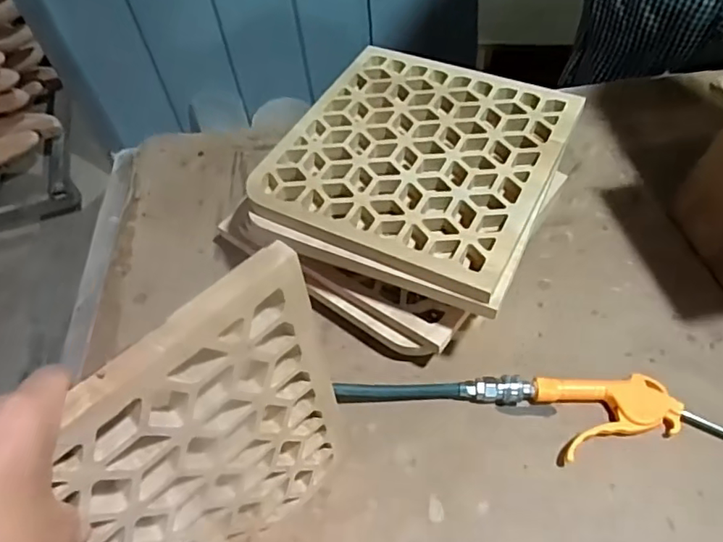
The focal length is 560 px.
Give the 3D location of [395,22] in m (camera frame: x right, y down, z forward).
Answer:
(0.118, -0.868, 1.959)

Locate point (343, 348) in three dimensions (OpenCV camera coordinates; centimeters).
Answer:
(-1.9, 8.5, 61.1)

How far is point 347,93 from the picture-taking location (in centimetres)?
69.7

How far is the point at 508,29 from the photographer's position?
1.35m

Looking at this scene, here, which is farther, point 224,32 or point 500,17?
point 224,32

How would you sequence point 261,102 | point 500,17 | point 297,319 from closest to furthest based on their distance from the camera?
1. point 297,319
2. point 500,17
3. point 261,102

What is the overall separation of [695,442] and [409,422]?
0.27 metres

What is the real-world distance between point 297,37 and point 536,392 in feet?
5.62

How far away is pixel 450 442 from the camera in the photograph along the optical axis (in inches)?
21.08

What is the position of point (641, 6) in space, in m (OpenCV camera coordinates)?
(0.429, -0.405, 0.860)

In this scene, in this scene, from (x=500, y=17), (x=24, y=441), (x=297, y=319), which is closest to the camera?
(x=24, y=441)

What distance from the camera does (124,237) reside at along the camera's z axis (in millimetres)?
741

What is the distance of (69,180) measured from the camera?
2085 mm

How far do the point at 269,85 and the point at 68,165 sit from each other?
2.835ft

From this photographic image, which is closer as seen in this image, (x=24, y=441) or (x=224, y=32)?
(x=24, y=441)

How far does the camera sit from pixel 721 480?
1.661 ft

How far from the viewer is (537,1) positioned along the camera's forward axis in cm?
127.5

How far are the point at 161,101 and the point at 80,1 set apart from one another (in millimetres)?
377

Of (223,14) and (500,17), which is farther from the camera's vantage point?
(223,14)

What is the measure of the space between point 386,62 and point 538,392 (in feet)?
1.50

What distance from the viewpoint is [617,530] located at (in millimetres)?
484

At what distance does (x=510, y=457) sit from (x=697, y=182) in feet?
1.29

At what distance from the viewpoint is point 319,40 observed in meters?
1.97
